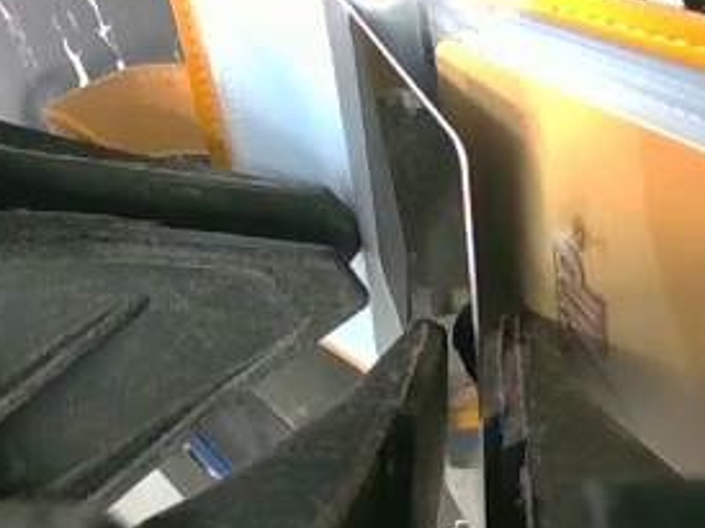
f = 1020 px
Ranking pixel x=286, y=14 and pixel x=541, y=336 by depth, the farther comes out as pixel x=286, y=14.
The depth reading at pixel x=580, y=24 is 0.12 metres.
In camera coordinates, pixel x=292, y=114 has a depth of 0.18 metres.
